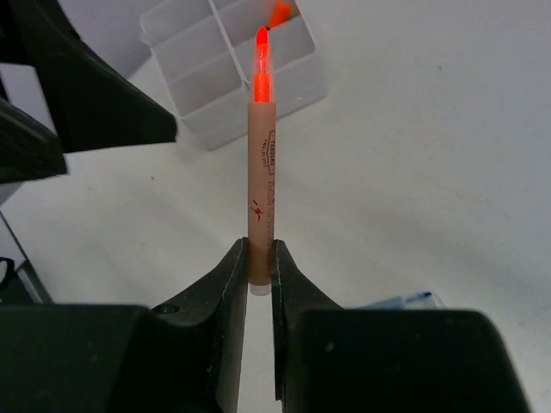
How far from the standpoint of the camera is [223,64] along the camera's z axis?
42.1cm

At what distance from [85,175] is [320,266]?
42.7 cm

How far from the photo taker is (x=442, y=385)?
0.098 ft

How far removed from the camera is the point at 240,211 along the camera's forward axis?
40.8cm

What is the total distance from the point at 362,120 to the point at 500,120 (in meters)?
0.144

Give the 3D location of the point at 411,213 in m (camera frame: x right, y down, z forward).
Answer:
(0.135, 0.002, 0.336)

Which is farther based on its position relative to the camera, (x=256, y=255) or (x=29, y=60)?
(x=29, y=60)

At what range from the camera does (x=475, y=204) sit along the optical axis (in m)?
0.319

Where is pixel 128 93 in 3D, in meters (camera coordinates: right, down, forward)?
(-0.079, -0.063, 0.179)

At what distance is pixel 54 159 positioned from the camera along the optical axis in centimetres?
10.2

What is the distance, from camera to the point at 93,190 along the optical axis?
521 mm

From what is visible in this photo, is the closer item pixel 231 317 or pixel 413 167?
pixel 231 317

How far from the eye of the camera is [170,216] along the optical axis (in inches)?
17.42

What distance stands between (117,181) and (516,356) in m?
0.521

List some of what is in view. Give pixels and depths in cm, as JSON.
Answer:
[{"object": "pink pen", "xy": [260, 163], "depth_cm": 12.9}]

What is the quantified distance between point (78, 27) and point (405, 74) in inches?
21.77

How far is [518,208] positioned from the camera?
30.5 centimetres

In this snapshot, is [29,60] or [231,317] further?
[29,60]
